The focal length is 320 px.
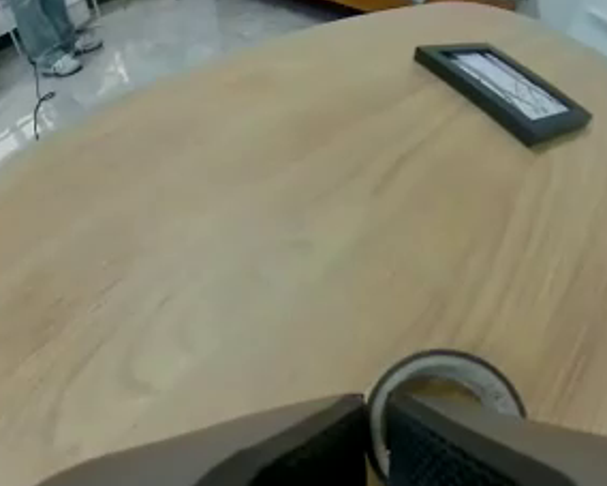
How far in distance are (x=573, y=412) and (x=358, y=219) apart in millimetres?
144

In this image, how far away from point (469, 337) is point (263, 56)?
281mm

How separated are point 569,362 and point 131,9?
8.704 ft

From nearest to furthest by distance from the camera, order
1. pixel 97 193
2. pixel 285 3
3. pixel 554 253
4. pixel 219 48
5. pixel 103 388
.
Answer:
pixel 103 388 → pixel 554 253 → pixel 97 193 → pixel 219 48 → pixel 285 3

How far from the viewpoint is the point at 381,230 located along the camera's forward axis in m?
0.164

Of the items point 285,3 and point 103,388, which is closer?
point 103,388

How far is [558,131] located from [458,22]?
0.891 ft

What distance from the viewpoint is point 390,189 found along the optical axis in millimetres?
180

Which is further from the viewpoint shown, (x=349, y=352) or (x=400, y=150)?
(x=400, y=150)

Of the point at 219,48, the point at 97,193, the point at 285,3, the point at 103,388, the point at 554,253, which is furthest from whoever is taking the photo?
the point at 285,3

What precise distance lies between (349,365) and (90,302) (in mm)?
125

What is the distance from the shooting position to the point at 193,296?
148 mm

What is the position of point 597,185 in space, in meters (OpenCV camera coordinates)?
(0.224, -0.046, 0.183)

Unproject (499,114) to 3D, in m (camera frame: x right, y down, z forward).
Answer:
(0.155, -0.107, 0.220)

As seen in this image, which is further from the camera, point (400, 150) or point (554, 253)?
point (400, 150)

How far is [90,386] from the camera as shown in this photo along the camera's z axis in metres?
0.126

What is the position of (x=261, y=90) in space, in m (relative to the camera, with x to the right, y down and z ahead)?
(-0.035, -0.117, 0.240)

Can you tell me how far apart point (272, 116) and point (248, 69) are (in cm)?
7.6

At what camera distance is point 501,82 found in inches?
9.86

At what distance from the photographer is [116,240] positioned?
0.166 meters

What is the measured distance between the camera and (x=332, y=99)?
0.765 feet

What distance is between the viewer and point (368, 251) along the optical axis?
6.20 inches

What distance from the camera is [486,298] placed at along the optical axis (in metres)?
0.139
